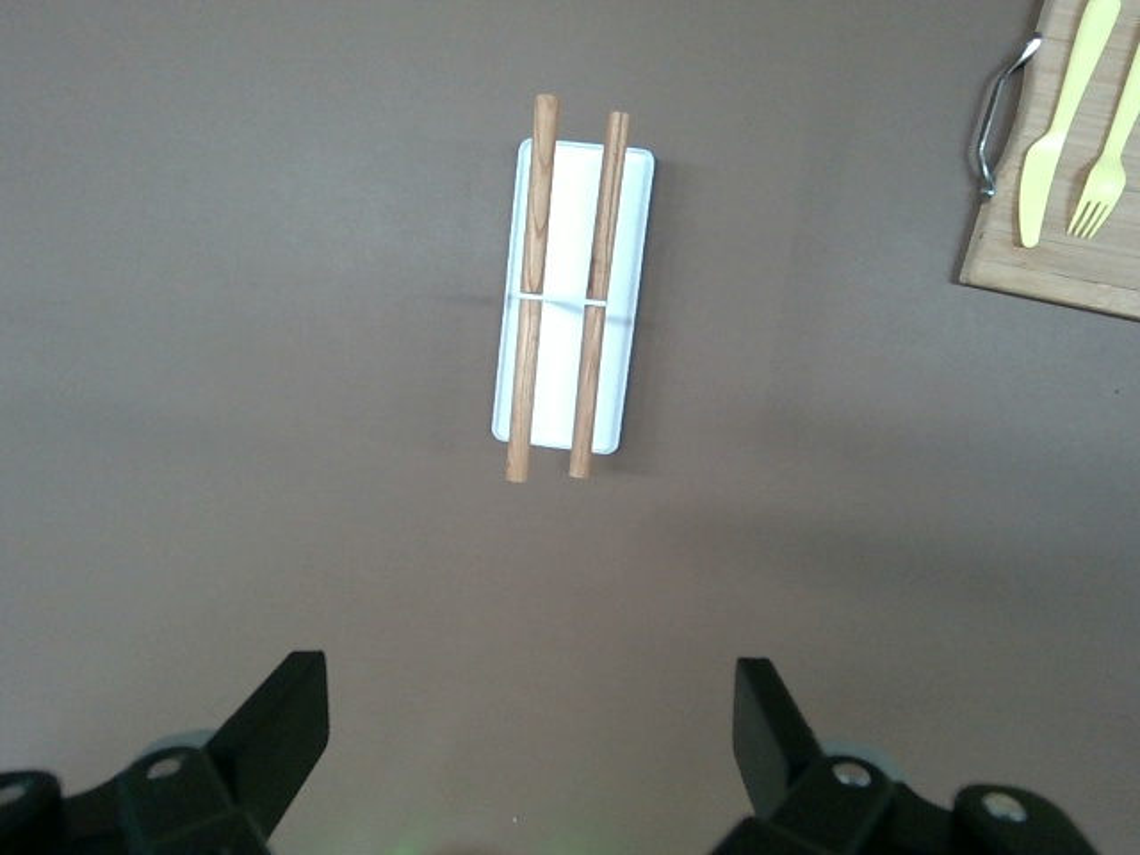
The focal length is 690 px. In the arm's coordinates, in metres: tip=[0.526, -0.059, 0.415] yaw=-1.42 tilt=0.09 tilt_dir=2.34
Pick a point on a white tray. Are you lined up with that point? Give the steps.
White tray: pixel (576, 159)
Going straight down, the gripper lands at: (600, 442)
Offset right in the image: about -0.016 m
Offset up in the image: about 0.217 m
Image right, in the arm's axes = (cos(yaw), sin(yaw)) = (cos(-1.42), sin(-1.42)) = (0.150, -0.989)
Image up, in the arm's axes = (-sin(yaw), cos(yaw)) = (0.989, 0.150)
Move = offset right * image right + offset up * image up = -0.016 * (0.150, -0.989) + 0.217 * (0.989, 0.150) = (0.212, 0.048) m
New position = tip + move = (0.526, -0.059) + (0.212, 0.048) = (0.738, -0.011) m
Distance to move = sqrt(0.212^2 + 0.048^2) = 0.217 m
Lined up (within 0.02 m)? 0.217 >= 0.02, so no
